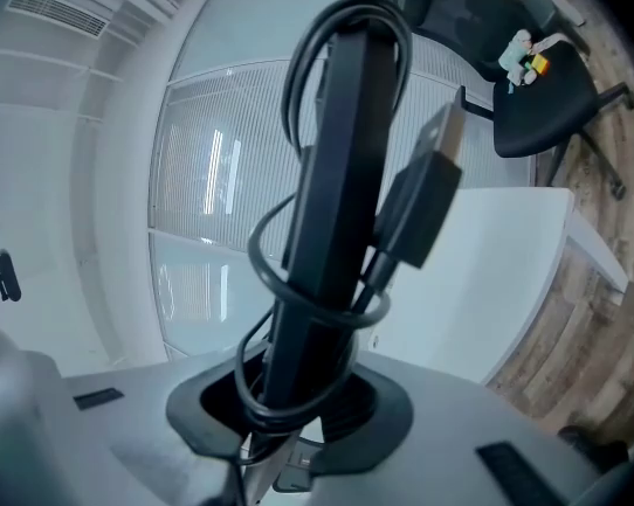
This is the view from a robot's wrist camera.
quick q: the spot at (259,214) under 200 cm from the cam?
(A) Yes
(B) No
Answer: A
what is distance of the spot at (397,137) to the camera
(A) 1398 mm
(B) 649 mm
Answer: B
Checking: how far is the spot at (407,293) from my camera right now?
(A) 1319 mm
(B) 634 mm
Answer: B
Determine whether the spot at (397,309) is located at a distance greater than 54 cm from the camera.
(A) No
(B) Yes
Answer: B
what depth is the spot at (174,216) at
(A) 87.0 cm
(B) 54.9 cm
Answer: A
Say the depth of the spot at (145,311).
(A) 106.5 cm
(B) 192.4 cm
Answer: A
